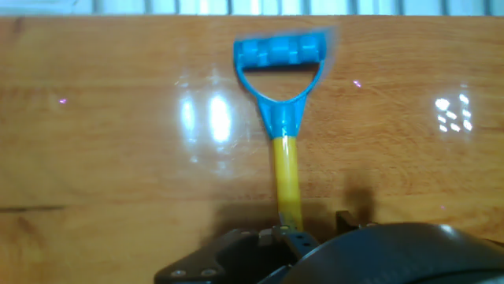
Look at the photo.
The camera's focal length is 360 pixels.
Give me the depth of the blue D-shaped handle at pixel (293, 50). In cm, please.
Estimated at 30.4 centimeters.

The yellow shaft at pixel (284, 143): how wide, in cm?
1.8 centimeters or so.

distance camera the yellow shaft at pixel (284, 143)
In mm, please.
It's about 303 millimeters away.

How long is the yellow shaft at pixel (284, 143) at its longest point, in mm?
About 67 millimeters, I think.

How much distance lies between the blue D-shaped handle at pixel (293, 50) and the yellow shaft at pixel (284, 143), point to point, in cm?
It's about 8.0 centimeters.

